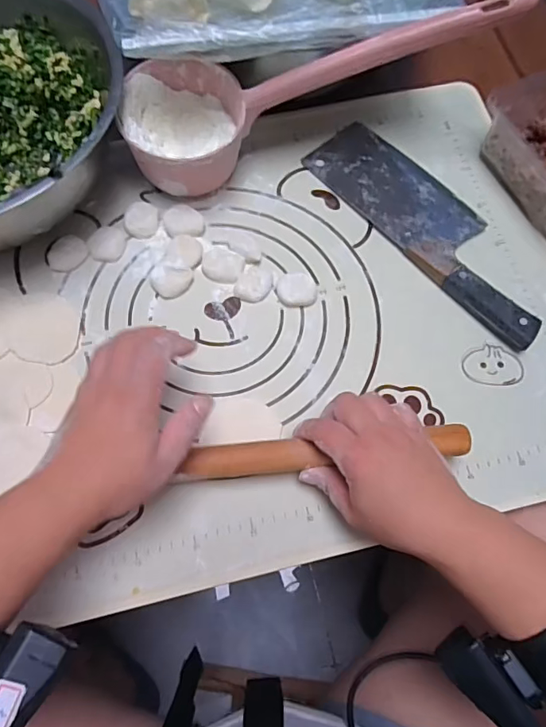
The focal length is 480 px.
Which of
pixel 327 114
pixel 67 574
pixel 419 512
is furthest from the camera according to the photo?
pixel 327 114

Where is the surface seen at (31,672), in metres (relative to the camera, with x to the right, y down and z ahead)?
(-0.125, 0.161, 0.236)

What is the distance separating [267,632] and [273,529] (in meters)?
0.527

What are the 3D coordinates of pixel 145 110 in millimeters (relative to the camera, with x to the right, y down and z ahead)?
(-122, -242, 475)

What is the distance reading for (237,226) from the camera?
496mm

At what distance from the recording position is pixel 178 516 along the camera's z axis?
38.8 cm

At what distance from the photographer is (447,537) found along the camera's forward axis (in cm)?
29.9

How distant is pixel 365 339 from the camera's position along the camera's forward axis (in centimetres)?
45.4

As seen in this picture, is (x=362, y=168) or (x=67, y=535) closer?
(x=67, y=535)

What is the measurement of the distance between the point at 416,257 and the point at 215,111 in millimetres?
250

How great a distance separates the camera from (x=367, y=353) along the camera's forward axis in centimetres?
44.8

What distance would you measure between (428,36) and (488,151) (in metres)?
0.141

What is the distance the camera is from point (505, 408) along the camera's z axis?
0.435 meters

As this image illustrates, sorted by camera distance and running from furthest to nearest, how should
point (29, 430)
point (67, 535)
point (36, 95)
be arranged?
point (36, 95), point (29, 430), point (67, 535)

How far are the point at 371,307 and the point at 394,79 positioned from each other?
27.4 centimetres

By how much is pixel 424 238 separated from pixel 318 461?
25.3 cm

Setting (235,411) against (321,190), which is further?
(321,190)

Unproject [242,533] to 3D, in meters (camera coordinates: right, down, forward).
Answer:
(-0.025, 0.139, 0.384)

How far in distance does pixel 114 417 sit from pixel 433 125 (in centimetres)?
48.0

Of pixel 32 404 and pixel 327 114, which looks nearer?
pixel 32 404

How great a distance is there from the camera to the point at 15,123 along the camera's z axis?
0.489 meters

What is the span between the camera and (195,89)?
49.5 cm

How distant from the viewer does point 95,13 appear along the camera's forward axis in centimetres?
43.8
